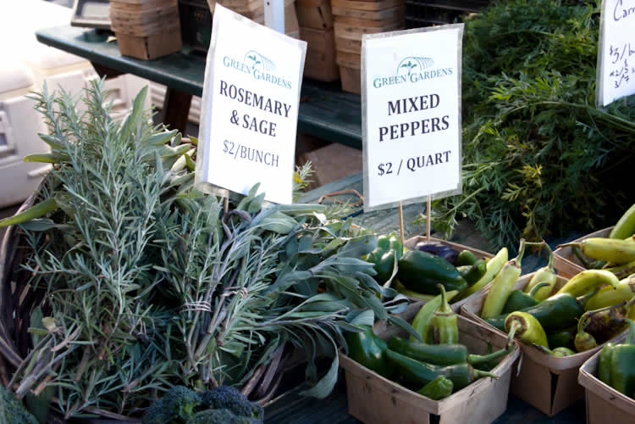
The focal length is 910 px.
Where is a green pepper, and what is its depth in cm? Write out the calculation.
Pixel: (441, 352)
Edges: (388, 347), (508, 353)
Apparent size = √((508 - 388)² + (353 - 347)²) = 120 px
Actual size ≈ 11.3 cm
Depth = focal length · actual size / apparent size = 910 · 11.3 / 120 = 85.7 cm
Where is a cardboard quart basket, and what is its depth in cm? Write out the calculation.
Pixel: (538, 365)
Edges: (486, 287), (569, 404)
Apparent size = √((569 - 486)² + (404 - 287)²) = 143 px
Actual size ≈ 13.7 cm
Depth = focal length · actual size / apparent size = 910 · 13.7 / 143 = 87.2 cm
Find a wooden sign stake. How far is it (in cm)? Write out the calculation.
Pixel: (428, 217)
Edges: (427, 240), (429, 195)
Apparent size = √((429 - 427)² + (240 - 195)²) = 45 px
Actual size ≈ 5.0 cm
Depth = focal length · actual size / apparent size = 910 · 5.0 / 45 = 101.1 cm
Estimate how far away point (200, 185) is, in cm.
86.7
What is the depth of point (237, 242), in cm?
83.6
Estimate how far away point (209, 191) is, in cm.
87.3
